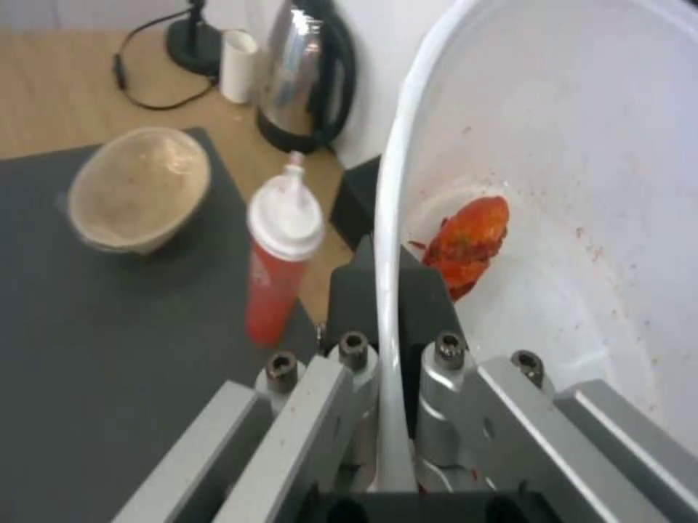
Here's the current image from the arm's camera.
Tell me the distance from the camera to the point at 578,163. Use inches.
7.6 inches
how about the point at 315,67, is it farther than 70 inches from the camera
no
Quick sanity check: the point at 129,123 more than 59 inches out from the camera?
no
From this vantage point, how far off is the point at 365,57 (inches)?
28.1 inches
